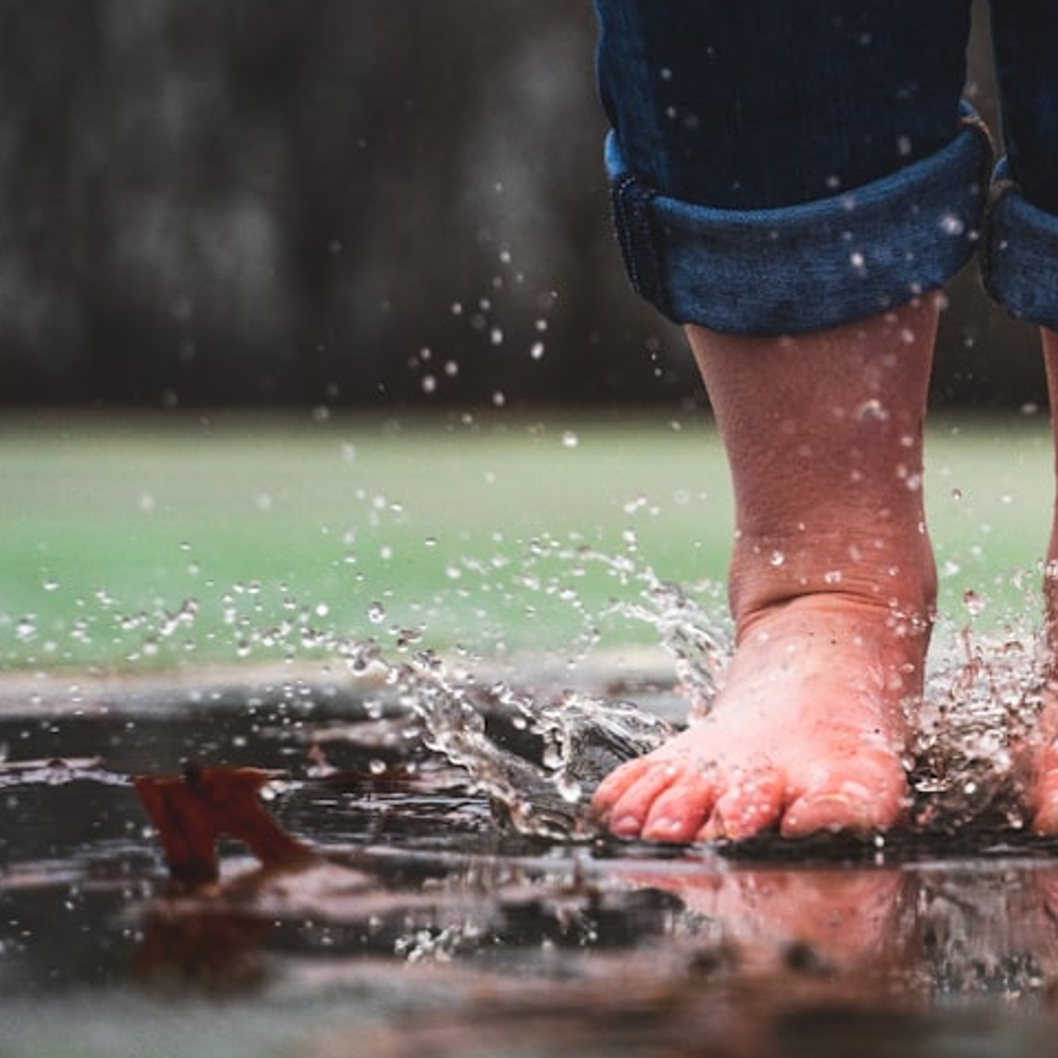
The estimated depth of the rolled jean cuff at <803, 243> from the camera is 4.8 feet.
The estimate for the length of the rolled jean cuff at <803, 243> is 0.4 feet.
